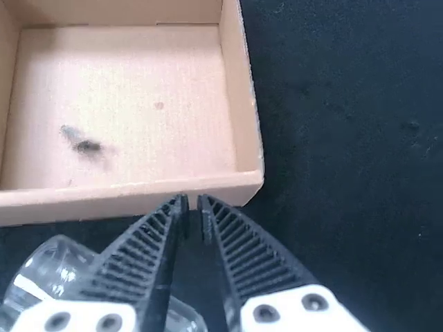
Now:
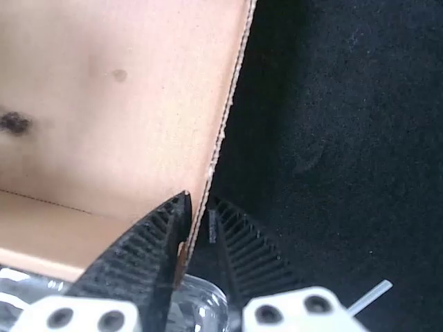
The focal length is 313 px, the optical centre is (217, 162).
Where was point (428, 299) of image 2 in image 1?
out of view
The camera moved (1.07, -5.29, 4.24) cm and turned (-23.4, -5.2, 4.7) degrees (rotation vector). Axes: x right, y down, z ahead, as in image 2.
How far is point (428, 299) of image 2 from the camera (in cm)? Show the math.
In image 1: out of view, so can't triangulate
Depth ≈ 15.3 cm
